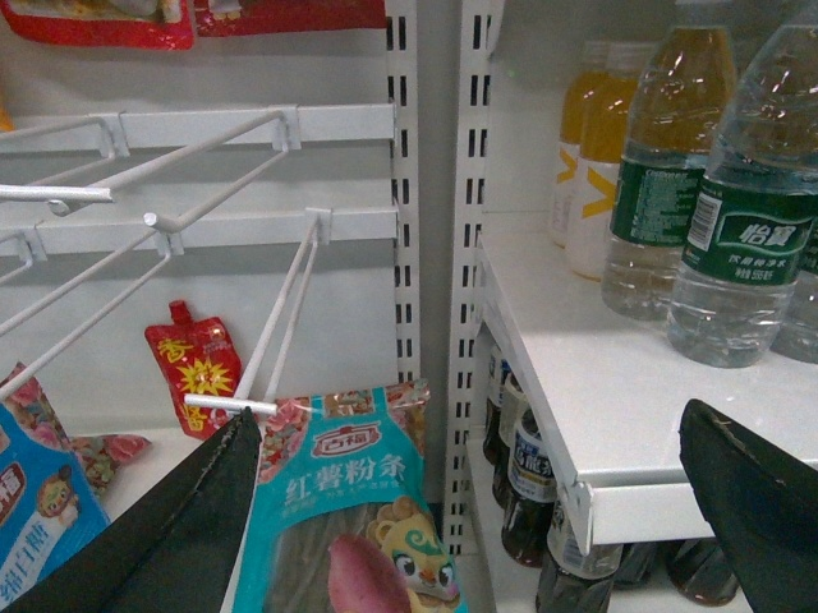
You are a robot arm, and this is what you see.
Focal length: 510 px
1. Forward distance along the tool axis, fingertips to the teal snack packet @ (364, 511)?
approximately 9.5 inches
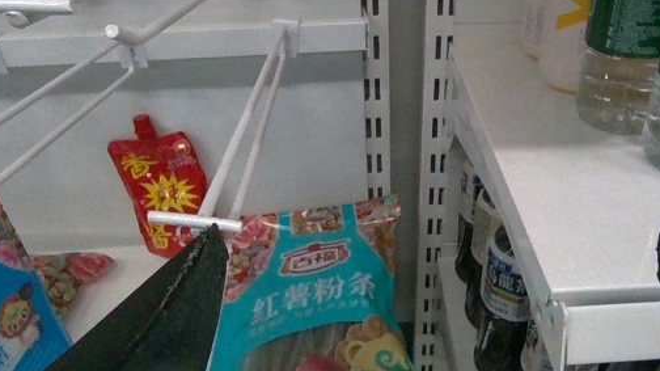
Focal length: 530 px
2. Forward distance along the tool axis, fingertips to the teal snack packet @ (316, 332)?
approximately 9.6 inches
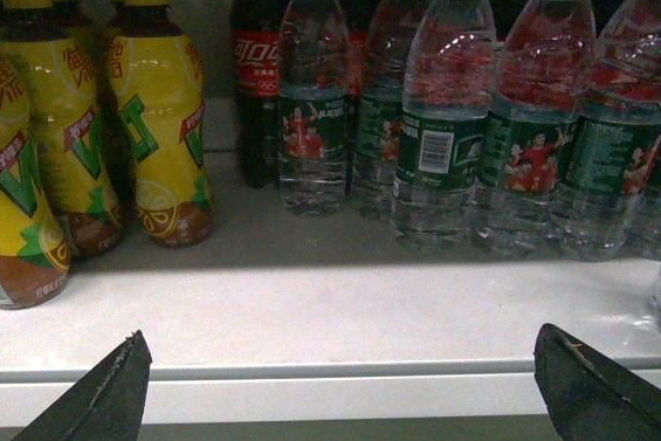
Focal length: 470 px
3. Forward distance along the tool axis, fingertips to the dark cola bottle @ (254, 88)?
approximately 15.7 inches
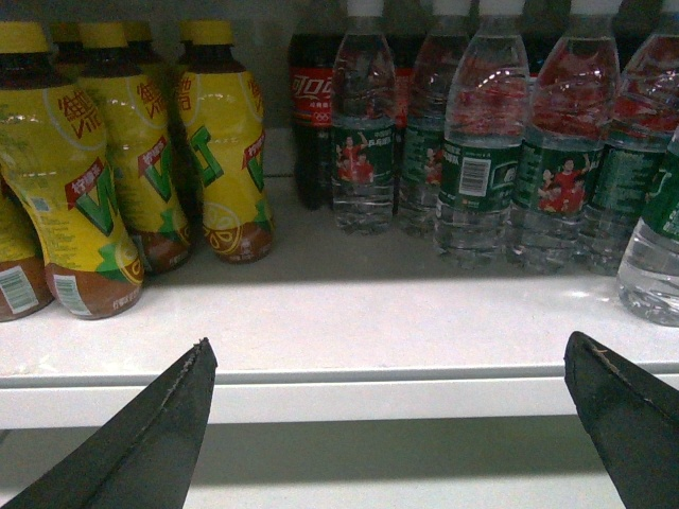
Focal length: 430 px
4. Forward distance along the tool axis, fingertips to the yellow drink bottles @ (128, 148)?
approximately 9.8 inches
